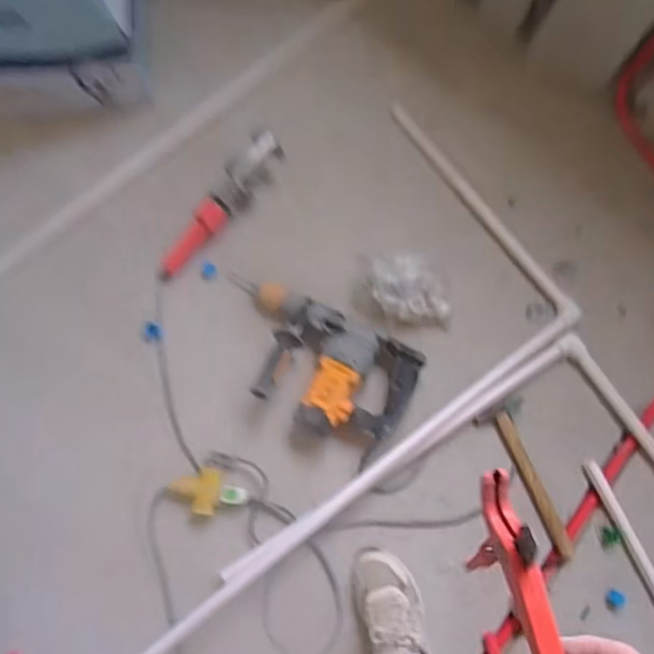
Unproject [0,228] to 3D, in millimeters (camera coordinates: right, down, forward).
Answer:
(-726, -218, 1336)

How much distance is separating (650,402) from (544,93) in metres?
0.691

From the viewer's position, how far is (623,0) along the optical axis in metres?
1.144

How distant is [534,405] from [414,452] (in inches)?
10.42

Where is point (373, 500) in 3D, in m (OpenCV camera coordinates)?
(0.089, 0.332, 1.152)

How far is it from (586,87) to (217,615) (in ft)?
4.362

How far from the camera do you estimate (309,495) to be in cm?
116.3

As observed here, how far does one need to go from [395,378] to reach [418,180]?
42.3 cm

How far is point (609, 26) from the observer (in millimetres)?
1204

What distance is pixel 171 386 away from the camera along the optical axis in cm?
119.9

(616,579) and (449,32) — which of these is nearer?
(616,579)

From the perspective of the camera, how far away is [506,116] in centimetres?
129.2

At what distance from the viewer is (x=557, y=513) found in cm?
117.3

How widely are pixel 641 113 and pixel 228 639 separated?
1.375m

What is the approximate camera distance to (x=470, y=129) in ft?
4.213

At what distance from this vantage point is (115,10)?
1.080 metres

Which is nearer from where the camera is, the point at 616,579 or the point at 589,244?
the point at 616,579

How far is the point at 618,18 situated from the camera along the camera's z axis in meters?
1.177

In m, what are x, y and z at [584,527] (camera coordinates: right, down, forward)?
(0.498, 0.388, 1.161)

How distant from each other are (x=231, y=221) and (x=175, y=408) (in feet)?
1.310
